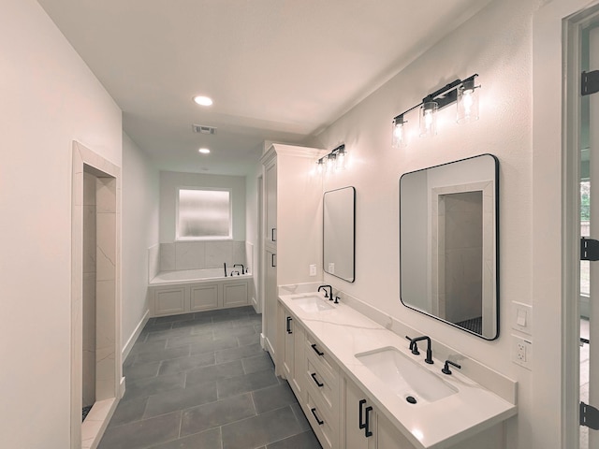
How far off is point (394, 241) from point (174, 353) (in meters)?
3.02

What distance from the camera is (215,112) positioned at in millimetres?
2332

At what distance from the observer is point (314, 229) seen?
2.77 metres

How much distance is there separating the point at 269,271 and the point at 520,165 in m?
2.45

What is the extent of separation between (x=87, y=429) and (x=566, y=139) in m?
3.29

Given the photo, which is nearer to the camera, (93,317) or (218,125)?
(93,317)

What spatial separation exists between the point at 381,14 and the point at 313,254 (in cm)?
209

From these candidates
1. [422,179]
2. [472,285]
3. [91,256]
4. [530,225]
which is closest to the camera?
[530,225]

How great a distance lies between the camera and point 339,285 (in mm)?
2451

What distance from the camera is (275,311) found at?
2.69m

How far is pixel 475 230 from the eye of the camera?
4.02 feet

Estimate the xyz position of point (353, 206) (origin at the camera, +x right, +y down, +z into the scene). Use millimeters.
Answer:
(482, -163, 2197)

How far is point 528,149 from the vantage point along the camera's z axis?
1025 millimetres

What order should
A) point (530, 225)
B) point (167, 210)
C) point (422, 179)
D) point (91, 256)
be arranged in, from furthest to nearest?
point (167, 210) → point (91, 256) → point (422, 179) → point (530, 225)

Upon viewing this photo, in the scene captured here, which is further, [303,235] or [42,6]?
[303,235]

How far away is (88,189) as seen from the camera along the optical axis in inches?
84.4

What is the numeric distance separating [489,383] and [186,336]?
11.8ft

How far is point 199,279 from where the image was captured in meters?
4.48

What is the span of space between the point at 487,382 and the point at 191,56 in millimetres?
2396

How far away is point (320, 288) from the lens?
8.61 ft

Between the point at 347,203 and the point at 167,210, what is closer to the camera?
the point at 347,203

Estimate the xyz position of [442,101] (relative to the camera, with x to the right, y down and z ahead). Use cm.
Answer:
(79, -68, 135)

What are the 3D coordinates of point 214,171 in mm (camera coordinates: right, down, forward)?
(-1784, -1114, 5168)
